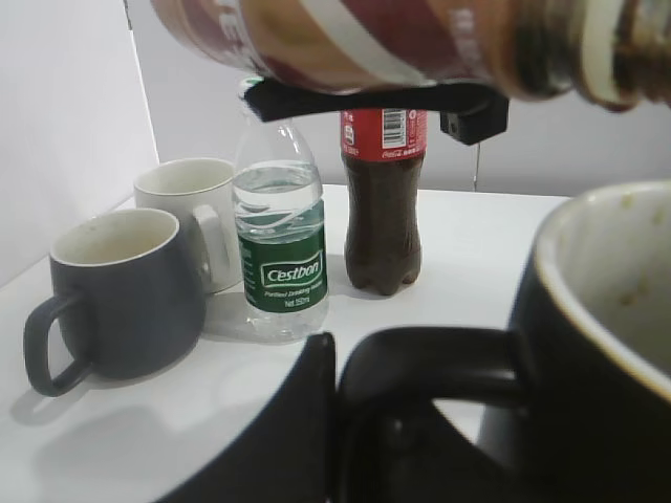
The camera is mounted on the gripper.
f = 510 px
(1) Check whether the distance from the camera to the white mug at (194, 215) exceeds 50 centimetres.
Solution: No.
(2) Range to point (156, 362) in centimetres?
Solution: 33.4
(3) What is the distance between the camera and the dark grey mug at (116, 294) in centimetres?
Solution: 30.5
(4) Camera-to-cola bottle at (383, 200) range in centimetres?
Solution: 38.0
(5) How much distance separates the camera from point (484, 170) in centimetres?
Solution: 60.6
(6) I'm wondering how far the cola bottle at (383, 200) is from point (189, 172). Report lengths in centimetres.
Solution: 17.6
